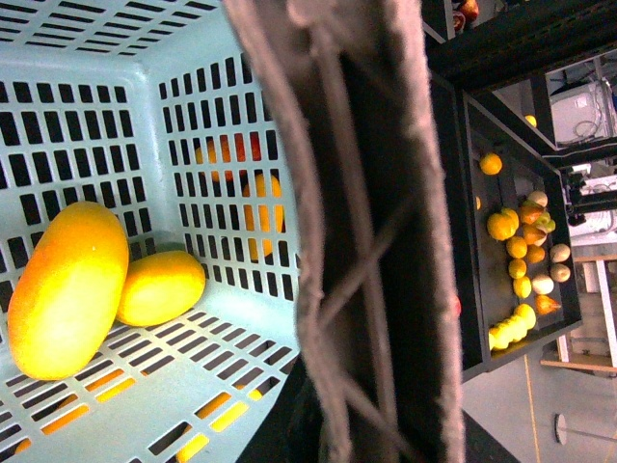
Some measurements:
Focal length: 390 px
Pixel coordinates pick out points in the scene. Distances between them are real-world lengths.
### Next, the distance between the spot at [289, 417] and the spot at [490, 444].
Approximately 3.0 cm

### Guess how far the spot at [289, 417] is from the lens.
Approximately 6.0 cm

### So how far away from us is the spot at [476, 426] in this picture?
Approximately 5.9 cm

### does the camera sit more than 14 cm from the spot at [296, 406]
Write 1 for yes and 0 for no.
0

